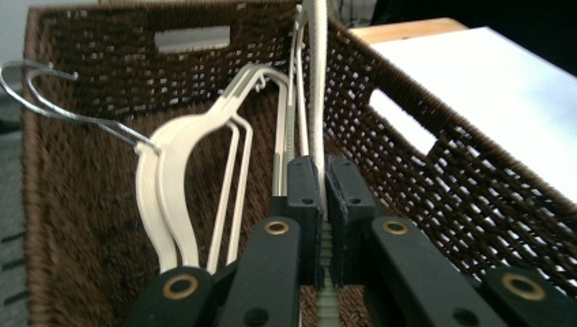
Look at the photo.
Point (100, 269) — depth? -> Approximately 19.7 cm
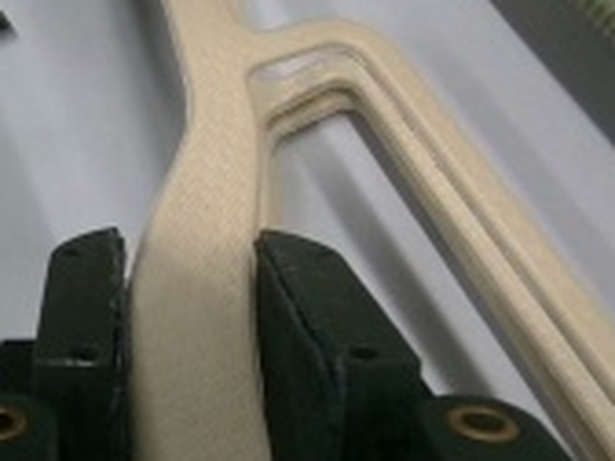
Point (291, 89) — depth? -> Approximately 16.8 cm
